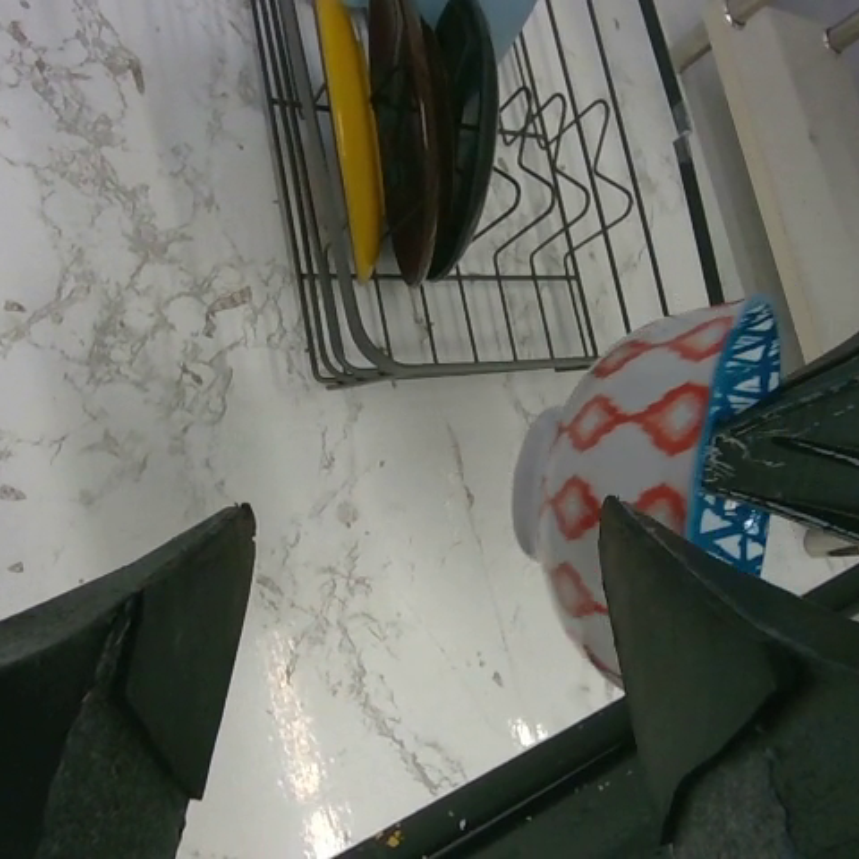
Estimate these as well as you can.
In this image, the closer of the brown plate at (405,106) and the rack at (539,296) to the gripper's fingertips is the brown plate.
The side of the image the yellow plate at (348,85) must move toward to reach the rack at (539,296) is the right.
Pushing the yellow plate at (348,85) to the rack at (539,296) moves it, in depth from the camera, farther
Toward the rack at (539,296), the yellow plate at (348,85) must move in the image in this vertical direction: down.
